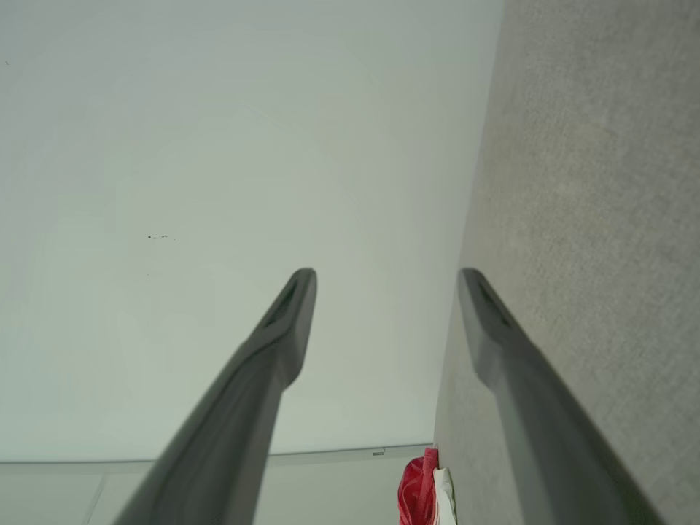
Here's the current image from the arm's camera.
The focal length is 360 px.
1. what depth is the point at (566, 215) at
about 19.4 cm
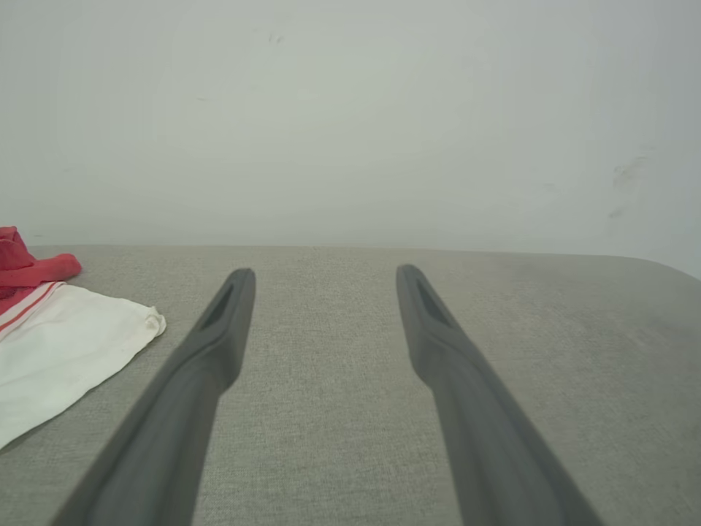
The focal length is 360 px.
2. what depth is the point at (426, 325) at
about 8.0 cm
